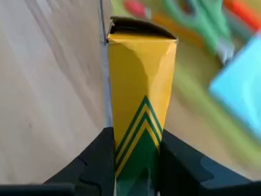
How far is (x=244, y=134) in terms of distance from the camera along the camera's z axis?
0.220 m

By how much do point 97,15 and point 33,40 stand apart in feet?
0.230

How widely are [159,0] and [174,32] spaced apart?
4.1cm

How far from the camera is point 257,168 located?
21.2 centimetres

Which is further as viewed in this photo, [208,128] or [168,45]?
[208,128]

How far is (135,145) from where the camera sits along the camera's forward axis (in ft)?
0.263

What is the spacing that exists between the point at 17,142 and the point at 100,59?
10.9 cm

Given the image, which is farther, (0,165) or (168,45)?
(0,165)

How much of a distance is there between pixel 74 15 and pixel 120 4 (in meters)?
0.051

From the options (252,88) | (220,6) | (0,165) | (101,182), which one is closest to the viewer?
(101,182)

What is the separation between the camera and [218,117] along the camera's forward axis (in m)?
0.221

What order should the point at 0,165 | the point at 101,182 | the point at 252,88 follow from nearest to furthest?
the point at 101,182 → the point at 0,165 → the point at 252,88

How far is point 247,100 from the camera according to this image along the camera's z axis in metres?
0.216

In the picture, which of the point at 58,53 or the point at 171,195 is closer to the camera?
the point at 171,195

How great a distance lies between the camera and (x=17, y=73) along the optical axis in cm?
21.2

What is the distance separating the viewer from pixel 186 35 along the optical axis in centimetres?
24.0

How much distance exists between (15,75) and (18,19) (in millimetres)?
61

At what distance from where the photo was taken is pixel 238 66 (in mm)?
219

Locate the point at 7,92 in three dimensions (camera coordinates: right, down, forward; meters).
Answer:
(-0.116, -0.005, 0.206)

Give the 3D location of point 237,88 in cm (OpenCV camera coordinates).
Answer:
(9.8, -0.9, 21.7)

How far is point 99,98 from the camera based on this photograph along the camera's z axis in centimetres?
21.4

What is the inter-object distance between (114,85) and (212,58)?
0.617ft

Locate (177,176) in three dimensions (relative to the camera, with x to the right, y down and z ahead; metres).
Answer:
(0.015, 0.024, 0.072)
